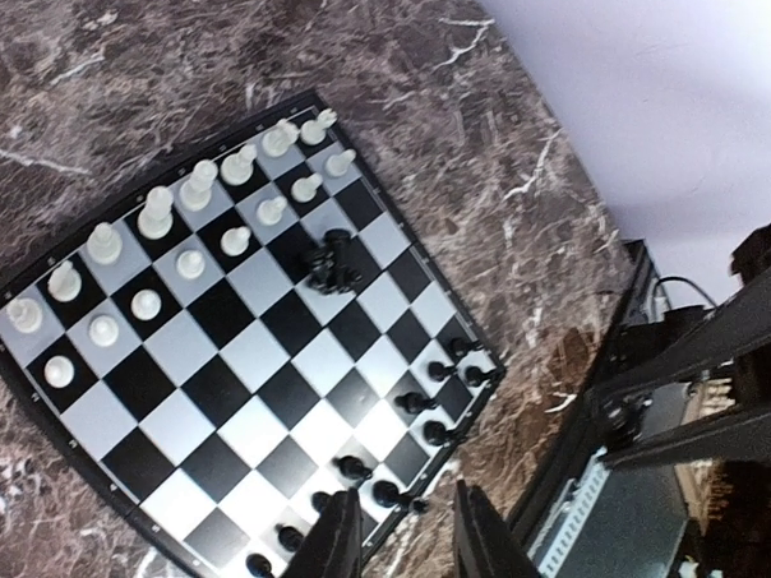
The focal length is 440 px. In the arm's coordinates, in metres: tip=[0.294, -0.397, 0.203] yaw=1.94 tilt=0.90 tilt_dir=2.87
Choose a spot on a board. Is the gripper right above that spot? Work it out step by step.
Board: at (208, 424)
Going straight down, the gripper lands at: (227, 434)
Gap right in the image ≈ -0.012 m
Gap up in the image ≈ 0.006 m
Image right, in the arm's axes = (cos(yaw), sin(yaw)) = (cos(1.94), sin(1.94)) = (-0.361, 0.933)
Image up, in the arm's axes = (-sin(yaw), cos(yaw)) = (-0.933, -0.361)
Move = gap right * image right + gap up * image up = -0.012 * (-0.361, 0.933) + 0.006 * (-0.933, -0.361) = (-0.001, -0.013) m
Target = tip + move = (0.294, -0.397) + (-0.001, -0.013) = (0.293, -0.410) m
Length of the move = sqrt((-0.001)^2 + (-0.013)^2) = 0.013 m
Lined up (within 0.02 m)? 0.013 < 0.02, so yes
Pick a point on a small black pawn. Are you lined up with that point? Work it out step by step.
Small black pawn: at (412, 402)
Going straight down, the gripper lands at: (227, 434)
Gap right in the image ≈ 0.127 m
Gap up in the image ≈ 0.018 m
Image right, in the arm's axes = (cos(yaw), sin(yaw)) = (cos(1.94), sin(1.94)) = (-0.361, 0.933)
Image up, in the arm's axes = (-sin(yaw), cos(yaw)) = (-0.933, -0.361)
Move = gap right * image right + gap up * image up = 0.127 * (-0.361, 0.933) + 0.018 * (-0.933, -0.361) = (-0.063, 0.112) m
Target = tip + move = (0.294, -0.397) + (-0.063, 0.112) = (0.231, -0.285) m
Length of the move = sqrt((-0.063)^2 + 0.112^2) = 0.129 m
Lined up (within 0.02 m)? 0.129 >= 0.02, so no
